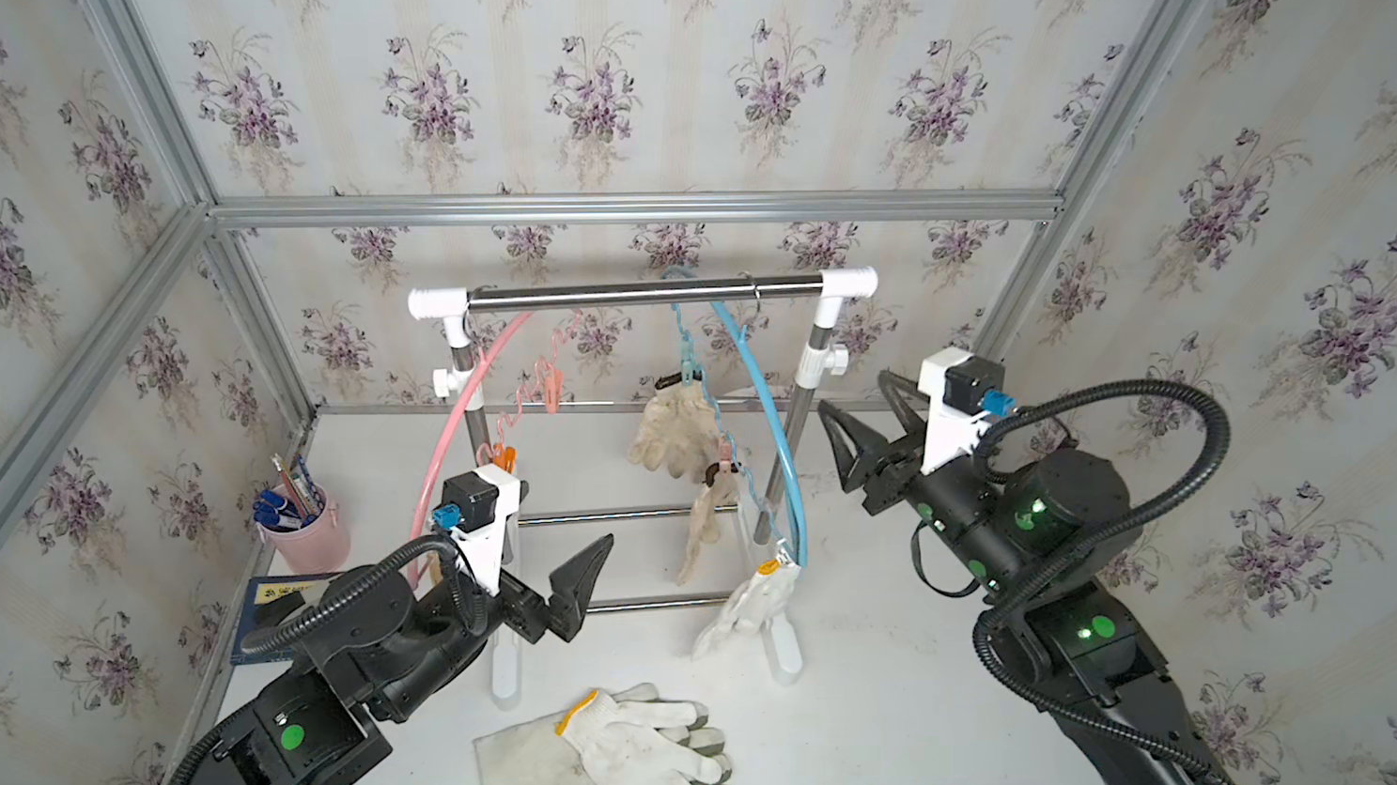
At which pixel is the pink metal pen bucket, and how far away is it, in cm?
(327, 531), 93.7 cm
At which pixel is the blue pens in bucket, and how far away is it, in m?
(296, 504), 0.978 m
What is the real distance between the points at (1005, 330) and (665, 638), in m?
0.758
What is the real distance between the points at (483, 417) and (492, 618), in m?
0.298
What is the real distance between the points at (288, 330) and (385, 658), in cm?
89.9
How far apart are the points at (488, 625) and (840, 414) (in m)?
0.330
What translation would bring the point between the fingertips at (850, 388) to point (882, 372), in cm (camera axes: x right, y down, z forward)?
2.8, -1.4, 0.0
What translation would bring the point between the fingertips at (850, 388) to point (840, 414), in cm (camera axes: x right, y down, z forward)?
-2.1, 2.6, -3.5
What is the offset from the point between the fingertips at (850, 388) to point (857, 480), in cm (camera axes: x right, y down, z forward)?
-1.0, 8.1, -4.5
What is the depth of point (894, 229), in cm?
103.6
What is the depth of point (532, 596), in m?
0.497
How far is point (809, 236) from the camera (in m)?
1.047
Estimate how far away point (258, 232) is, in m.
1.009
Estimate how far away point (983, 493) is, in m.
0.520
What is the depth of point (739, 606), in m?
0.803
